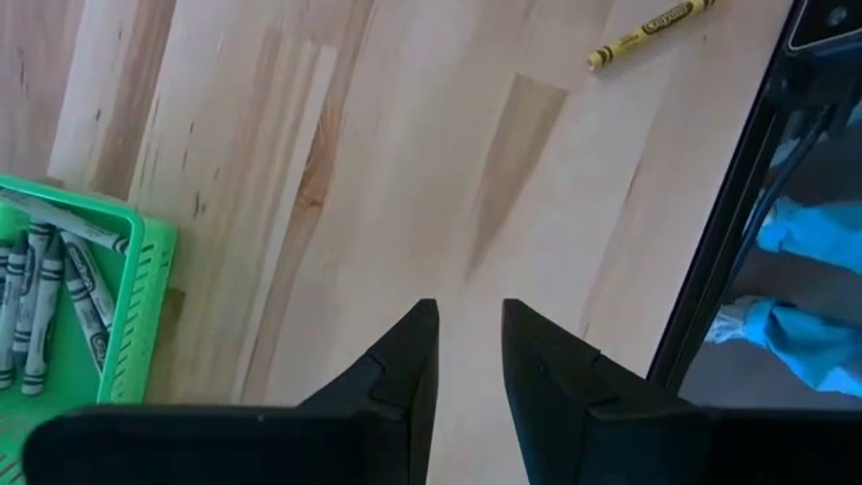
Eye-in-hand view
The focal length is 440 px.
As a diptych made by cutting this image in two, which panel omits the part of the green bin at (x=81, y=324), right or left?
right
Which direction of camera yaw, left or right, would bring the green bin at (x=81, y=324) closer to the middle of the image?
left
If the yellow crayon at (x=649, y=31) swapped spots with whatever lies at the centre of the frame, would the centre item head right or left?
right
